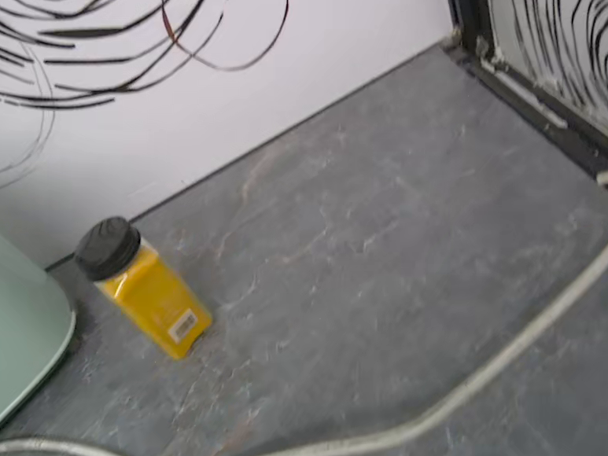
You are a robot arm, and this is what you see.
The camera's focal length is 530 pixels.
pixel (192,314) depth value: 0.39 m
pixel (122,388) depth value: 0.41 m
pixel (301,99) depth value: 0.56 m
pixel (309,24) depth value: 0.52 m
